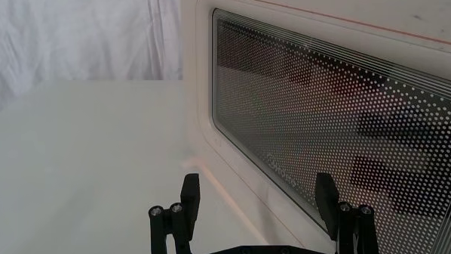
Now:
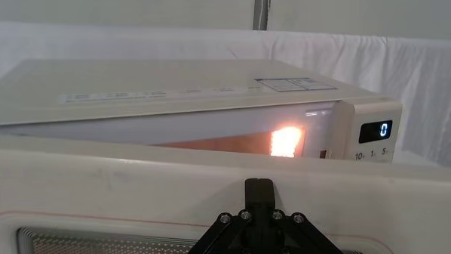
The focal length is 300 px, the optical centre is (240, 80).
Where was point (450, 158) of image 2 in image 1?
out of view
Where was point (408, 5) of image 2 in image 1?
out of view
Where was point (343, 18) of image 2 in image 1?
out of view
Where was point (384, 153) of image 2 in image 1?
out of view
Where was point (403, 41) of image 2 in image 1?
out of view
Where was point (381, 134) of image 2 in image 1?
out of view
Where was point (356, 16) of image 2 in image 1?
out of view
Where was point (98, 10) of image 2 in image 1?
out of view
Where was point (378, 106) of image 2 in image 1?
out of view
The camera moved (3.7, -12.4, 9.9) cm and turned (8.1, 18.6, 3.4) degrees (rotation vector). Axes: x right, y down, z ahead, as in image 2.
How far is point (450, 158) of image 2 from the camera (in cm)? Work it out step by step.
In image 1: out of view, so can't triangulate
Estimated depth ≈ 109.6 cm
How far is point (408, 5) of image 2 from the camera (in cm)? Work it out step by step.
In image 1: out of view, so can't triangulate
Estimated depth ≈ 106.4 cm
